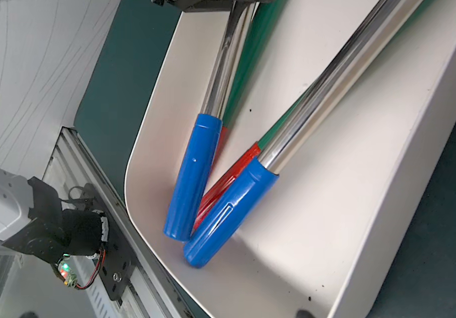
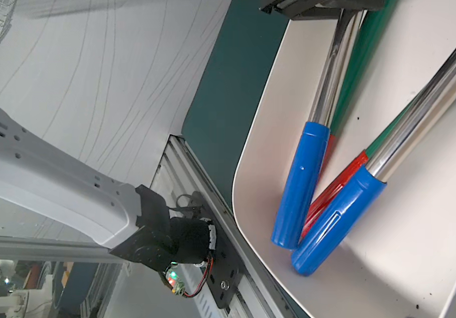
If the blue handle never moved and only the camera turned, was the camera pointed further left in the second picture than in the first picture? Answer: Yes
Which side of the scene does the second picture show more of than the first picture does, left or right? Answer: Left
